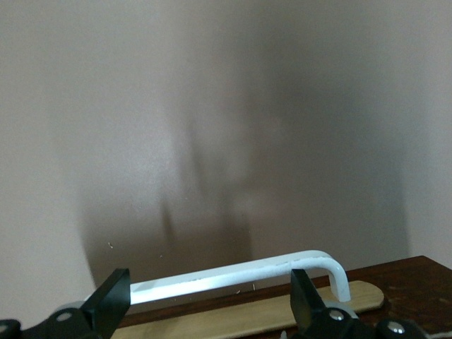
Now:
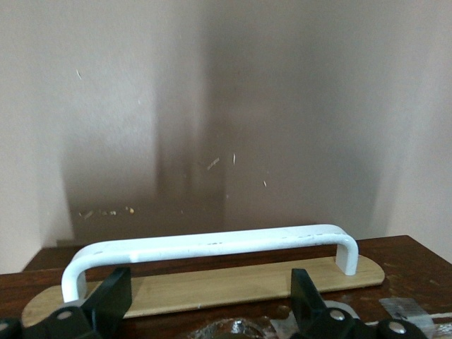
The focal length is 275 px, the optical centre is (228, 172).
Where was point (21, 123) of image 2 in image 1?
[70, 292]
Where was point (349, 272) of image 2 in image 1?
moved
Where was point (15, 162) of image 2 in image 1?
hidden
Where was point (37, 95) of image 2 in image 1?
[80, 268]
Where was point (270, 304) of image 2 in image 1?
moved
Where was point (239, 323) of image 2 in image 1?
out of view
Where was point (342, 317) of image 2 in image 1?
on the gripper
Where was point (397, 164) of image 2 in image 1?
hidden
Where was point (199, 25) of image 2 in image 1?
[200, 187]
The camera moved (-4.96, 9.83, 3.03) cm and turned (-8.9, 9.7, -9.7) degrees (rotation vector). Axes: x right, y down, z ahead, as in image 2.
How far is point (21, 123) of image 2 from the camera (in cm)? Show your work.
Match in image 1: (70, 292)
Lens distortion: small
With the camera's turn undone = (70, 292) rotated by (8.9, -9.7, 9.7) degrees = (-6, 222)
Parallax in y = 222 − 123 = 99 px
Pixels from centre = 222 − 172 = 50 px
Depth = (focal length × move down − pixels from centre × move ahead) ÷ parallax = (275 × 9.83 − 50 × 3.03) ÷ 99 = (2703.25 − 151.5) ÷ 99 = 2551.75 ÷ 99 = 25.8 cm
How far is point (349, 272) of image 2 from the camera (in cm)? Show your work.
Match in image 1: it moved, so can't triangulate
Depth by eye ≈ 18.9 cm
